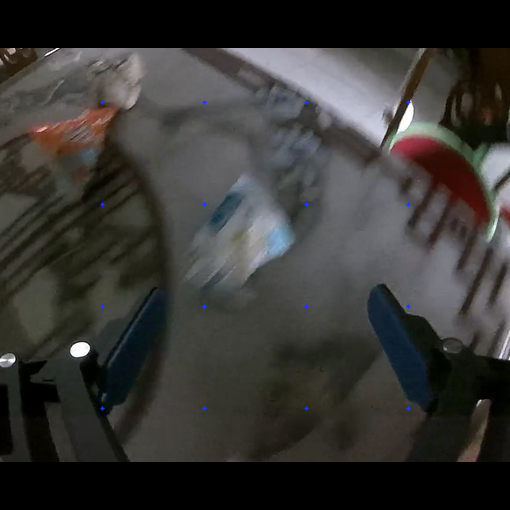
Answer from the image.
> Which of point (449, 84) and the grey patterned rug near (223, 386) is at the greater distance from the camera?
point (449, 84)
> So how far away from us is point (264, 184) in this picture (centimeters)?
approximately 27.4 centimeters
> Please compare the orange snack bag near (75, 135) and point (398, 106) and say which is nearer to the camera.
the orange snack bag near (75, 135)
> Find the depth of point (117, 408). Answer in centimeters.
approximately 18.8 centimeters
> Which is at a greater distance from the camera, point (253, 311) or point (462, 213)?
point (462, 213)
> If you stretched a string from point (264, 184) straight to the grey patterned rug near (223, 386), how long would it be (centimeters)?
approximately 18.6 centimeters
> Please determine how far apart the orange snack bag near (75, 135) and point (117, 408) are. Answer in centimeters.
approximately 24.2 centimeters
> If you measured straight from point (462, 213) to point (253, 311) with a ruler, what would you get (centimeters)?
approximately 26.1 centimeters
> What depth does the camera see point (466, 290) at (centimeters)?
approximately 23.7 centimeters
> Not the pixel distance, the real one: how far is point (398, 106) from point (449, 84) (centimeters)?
approximately 203.3 centimeters
